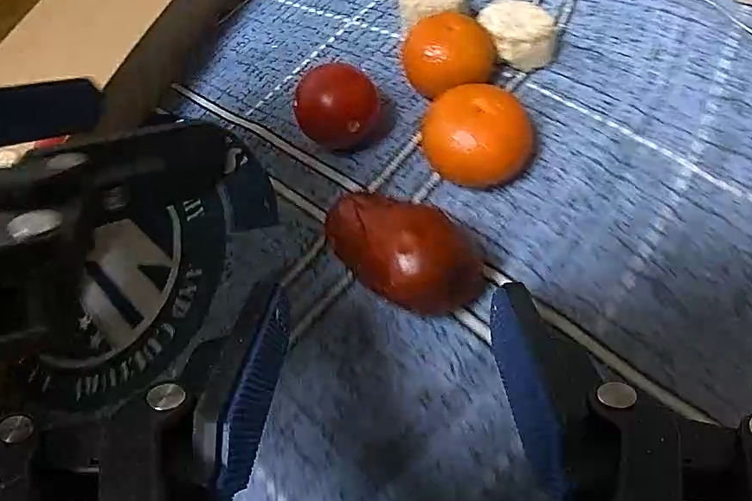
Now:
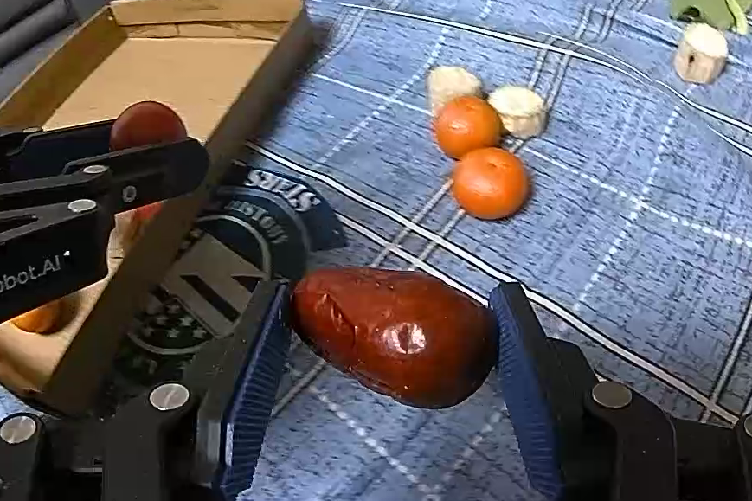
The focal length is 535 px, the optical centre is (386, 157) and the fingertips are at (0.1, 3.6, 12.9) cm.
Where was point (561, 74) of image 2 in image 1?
out of view
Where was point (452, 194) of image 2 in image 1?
[423, 149]
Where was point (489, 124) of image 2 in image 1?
[477, 49]
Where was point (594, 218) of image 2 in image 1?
[626, 187]
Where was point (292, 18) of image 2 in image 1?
out of view
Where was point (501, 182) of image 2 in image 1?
[491, 134]
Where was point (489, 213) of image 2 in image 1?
[475, 178]
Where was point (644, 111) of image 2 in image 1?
[690, 36]
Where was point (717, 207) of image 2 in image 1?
out of view
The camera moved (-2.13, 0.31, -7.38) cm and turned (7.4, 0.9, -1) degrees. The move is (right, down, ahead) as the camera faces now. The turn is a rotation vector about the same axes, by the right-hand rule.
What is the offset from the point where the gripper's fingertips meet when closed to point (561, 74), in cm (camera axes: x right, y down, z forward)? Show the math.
In image 1: out of view, so can't triangulate
Depth by eye ≈ 28.9 cm
Right of the camera ≈ 9.9 cm
Down from the camera ≈ -4.7 cm
From the fingertips = (right, down, depth) − fingertips = (9.9, -4.7, 28.9) − (0.1, 3.6, 12.9) = (9.8, -8.3, 16.0) cm
Would the fingertips close on that exact spot? no
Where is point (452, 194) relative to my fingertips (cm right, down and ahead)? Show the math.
In image 1: (423, 149)
Lens distortion: small
With the camera's turn undone = (423, 149) rotated by (-7.4, -0.9, 1) degrees = (414, 219)
Disparity in x = 414 − 452 = -38 px
Pixels from centre = 414 − 386 = 28 px
Depth = (focal length × move right − pixels from centre × move ahead) ÷ disparity = (535 × (-2.13) − 28 × (-7.38)) ÷ (-38) = (-1139.55 − (-206.64)) ÷ (-38) = -932.91 ÷ (-38) = 24.6 cm
Right of the camera = (x − centre x) × depth ÷ focal length = (452 − 386) × 24.6 ÷ 535 = 3.0 cm
Down from the camera = (y − centre y) × depth ÷ focal length = (194 − 157) × 24.6 ÷ 535 = 1.7 cm
From the fingertips = (right, down, depth) − fingertips = (3.0, 1.7, 24.6) − (0.1, 3.6, 12.9) = (2.9, -1.9, 11.7) cm
Would the fingertips close on that exact spot? no
